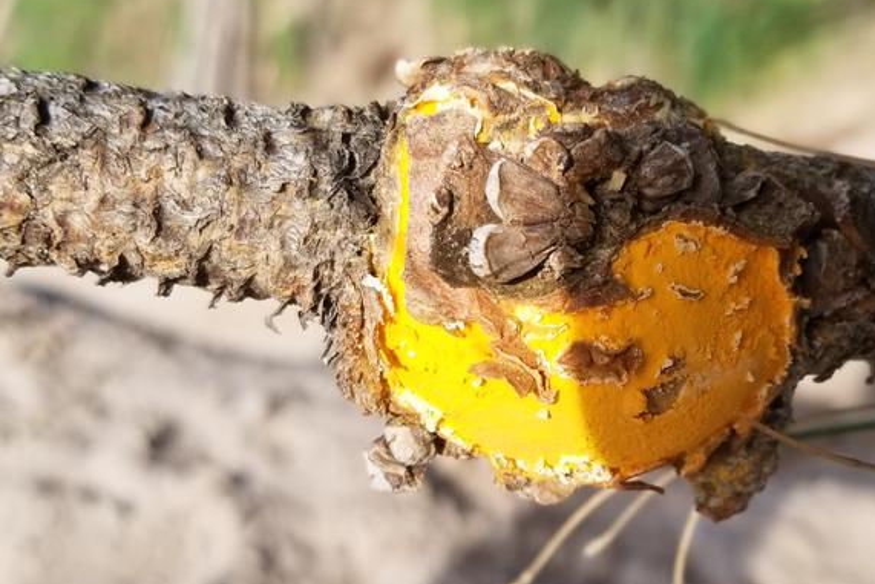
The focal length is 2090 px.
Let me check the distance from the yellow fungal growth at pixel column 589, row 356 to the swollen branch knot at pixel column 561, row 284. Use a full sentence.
The straight-line distance between the yellow fungal growth at pixel column 589, row 356 and the swollen branch knot at pixel column 561, row 284 is 0.9 centimetres.
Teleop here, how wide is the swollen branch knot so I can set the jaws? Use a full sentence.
The physical width of the swollen branch knot comes out to 5.7 centimetres.
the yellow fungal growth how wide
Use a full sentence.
The span of the yellow fungal growth from edge to edge is 4.6 centimetres.
